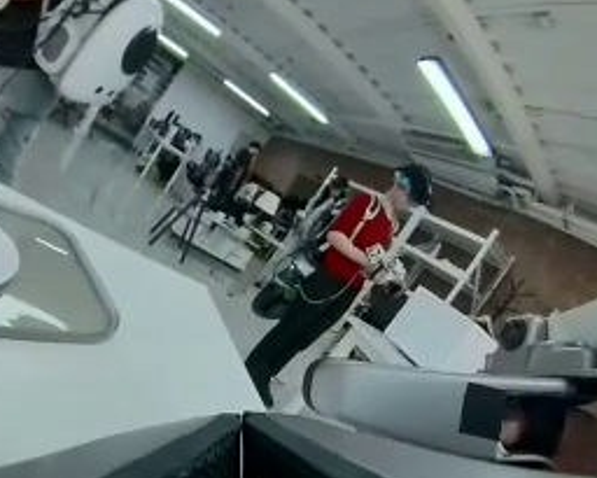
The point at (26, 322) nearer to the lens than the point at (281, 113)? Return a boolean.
True
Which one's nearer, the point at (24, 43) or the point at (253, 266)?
point at (24, 43)
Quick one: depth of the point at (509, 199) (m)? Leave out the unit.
3.75
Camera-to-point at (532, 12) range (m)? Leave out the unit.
1.88
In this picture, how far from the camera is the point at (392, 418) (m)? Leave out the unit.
0.13
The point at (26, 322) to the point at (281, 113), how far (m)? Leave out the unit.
5.16
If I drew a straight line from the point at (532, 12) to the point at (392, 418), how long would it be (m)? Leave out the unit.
2.75
